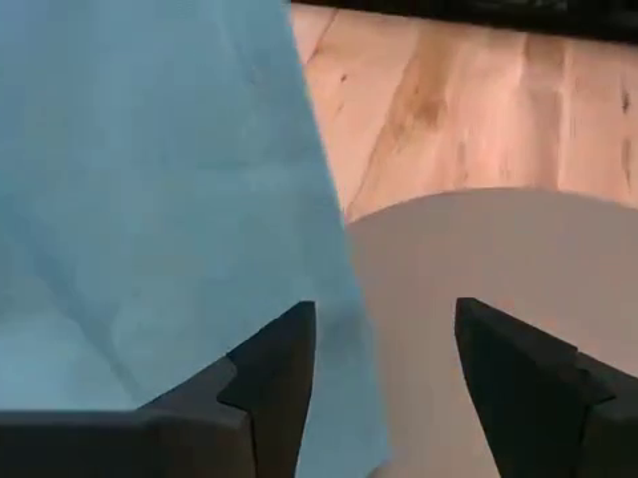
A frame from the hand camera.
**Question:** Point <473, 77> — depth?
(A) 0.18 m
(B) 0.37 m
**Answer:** B

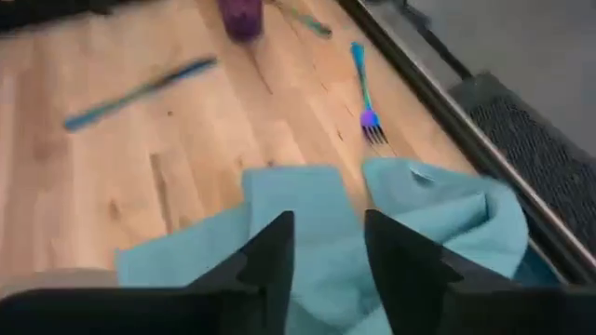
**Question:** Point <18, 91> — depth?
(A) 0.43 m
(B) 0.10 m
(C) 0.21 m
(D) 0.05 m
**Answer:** A

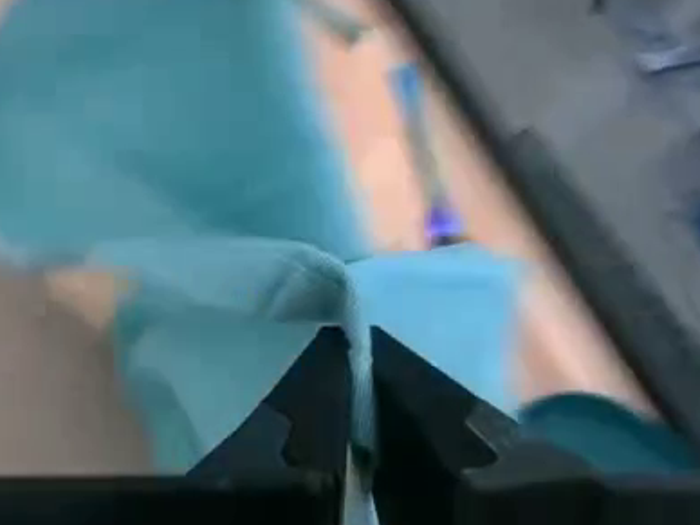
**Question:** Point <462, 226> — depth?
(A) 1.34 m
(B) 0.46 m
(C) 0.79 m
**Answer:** B

